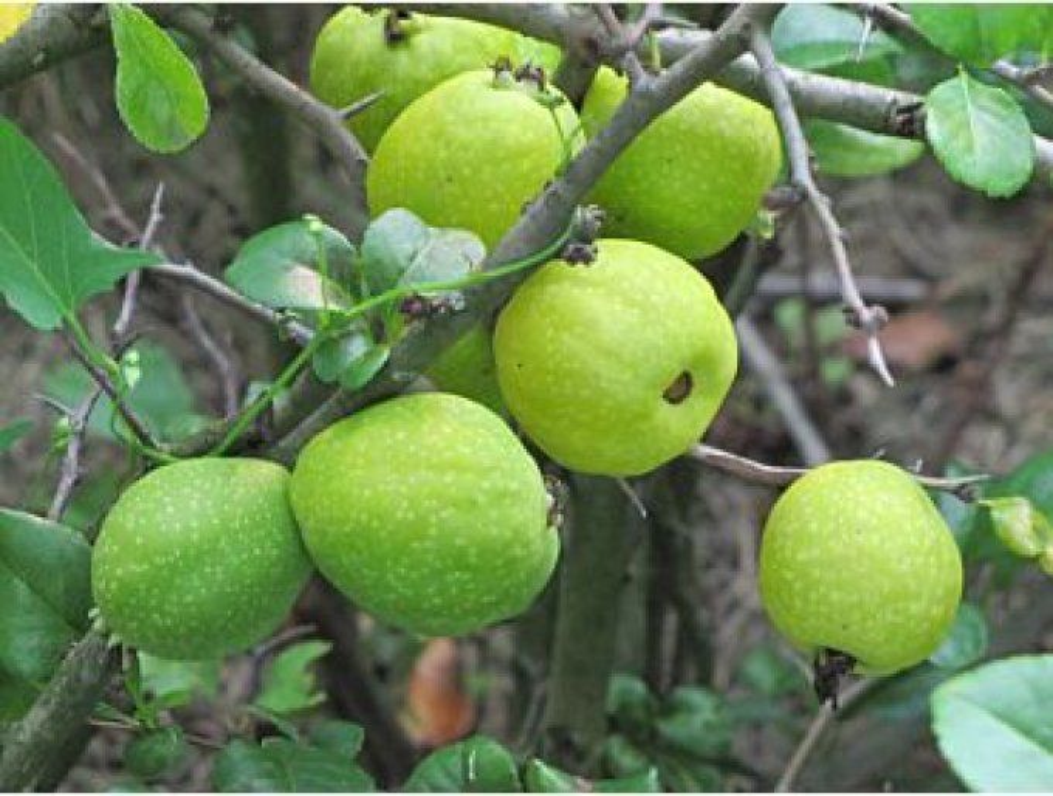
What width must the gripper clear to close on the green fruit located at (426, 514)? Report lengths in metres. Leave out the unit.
0.039
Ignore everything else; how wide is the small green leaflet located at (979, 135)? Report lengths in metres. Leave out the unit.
0.017
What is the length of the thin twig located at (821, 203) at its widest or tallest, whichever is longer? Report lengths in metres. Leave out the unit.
0.062
